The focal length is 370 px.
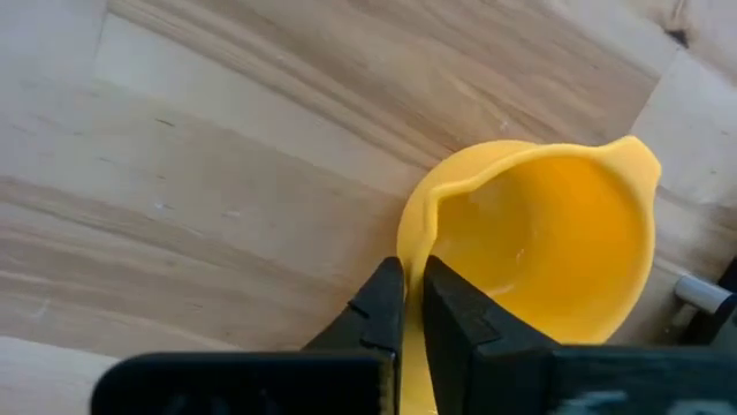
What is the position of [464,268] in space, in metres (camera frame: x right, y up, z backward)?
(0.033, -0.023, -0.141)

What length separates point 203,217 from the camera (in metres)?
0.119

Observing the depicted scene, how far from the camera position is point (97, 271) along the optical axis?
11.8cm

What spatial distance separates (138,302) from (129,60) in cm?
7.6

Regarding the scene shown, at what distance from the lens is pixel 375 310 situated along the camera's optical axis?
72 millimetres

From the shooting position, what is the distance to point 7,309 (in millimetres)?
116

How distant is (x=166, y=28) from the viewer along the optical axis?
0.102 metres

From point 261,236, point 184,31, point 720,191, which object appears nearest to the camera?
point 184,31

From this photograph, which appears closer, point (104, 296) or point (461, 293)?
point (461, 293)

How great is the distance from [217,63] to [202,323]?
86 millimetres

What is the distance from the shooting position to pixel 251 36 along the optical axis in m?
0.106

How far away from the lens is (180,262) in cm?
12.2

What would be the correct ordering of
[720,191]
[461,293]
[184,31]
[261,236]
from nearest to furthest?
[461,293]
[184,31]
[261,236]
[720,191]

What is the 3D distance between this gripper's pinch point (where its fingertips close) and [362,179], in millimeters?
36

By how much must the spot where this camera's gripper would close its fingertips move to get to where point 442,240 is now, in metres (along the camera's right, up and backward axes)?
(0.014, 0.007, -0.027)

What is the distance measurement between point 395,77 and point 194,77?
60 mm

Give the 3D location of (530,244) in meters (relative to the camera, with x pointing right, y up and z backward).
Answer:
(0.058, -0.014, -0.140)

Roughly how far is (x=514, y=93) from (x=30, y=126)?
146 mm

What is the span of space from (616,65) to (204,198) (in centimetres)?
14.7

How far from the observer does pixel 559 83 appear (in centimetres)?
12.9

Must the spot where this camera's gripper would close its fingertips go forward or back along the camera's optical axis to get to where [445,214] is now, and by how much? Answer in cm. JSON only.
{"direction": "forward", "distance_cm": 2.4}

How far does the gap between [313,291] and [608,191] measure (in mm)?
100

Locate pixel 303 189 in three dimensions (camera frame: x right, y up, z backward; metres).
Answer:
(-0.024, 0.006, -0.123)

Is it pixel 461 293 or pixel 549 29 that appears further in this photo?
pixel 549 29

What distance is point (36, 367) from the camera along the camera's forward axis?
0.124m

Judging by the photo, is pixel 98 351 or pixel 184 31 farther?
pixel 98 351

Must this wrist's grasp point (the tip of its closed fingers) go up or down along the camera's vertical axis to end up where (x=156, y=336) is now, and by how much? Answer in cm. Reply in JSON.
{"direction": "down", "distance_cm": 2.6}
